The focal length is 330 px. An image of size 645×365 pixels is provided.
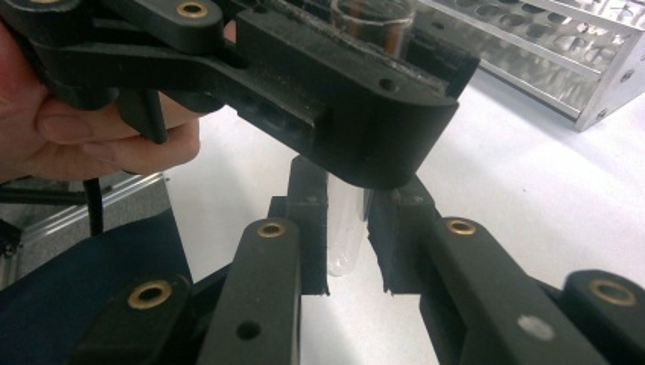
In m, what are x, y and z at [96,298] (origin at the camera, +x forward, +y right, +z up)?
(0.255, -0.175, -0.091)

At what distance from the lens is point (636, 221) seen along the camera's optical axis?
18.5 centimetres

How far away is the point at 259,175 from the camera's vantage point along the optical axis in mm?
257

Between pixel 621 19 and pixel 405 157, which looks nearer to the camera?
pixel 405 157

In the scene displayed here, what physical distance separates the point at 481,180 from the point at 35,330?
0.337 meters

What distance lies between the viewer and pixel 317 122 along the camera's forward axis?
2.40 inches

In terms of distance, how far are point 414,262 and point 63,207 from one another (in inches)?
58.13

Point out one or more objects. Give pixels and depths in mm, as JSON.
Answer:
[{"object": "silver rack", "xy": [563, 61], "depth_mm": 215}]

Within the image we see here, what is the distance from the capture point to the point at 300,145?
0.069 metres

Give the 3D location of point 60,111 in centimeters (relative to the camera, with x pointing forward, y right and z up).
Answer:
(11.3, -9.0, 2.4)

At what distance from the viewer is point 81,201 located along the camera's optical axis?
45.45 inches

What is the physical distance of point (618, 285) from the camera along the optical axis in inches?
2.31

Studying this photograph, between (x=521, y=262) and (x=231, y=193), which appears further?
(x=231, y=193)

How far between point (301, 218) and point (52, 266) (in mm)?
305

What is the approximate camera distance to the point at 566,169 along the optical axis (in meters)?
0.213

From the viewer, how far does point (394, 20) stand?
0.209 feet

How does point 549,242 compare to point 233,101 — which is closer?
point 233,101

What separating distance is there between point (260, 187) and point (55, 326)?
18.4 centimetres
